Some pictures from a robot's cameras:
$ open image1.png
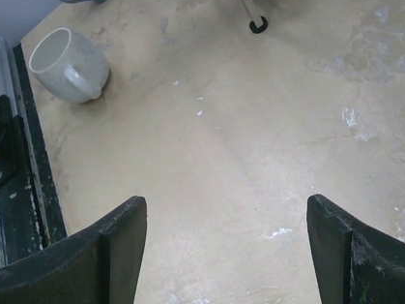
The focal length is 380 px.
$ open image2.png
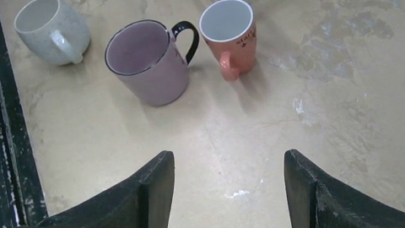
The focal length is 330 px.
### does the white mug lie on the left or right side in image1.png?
left

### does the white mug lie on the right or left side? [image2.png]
left

